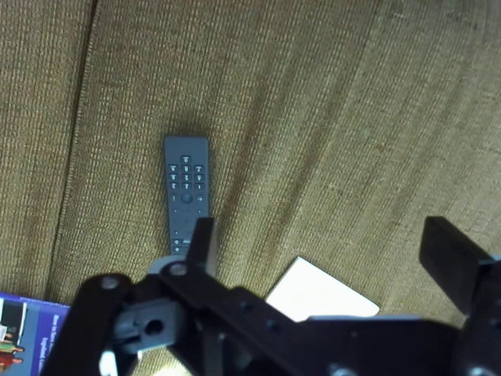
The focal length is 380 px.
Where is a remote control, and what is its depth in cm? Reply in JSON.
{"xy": [187, 155], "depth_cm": 38.8}
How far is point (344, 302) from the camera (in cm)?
46.9
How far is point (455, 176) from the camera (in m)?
0.43
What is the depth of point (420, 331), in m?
0.09
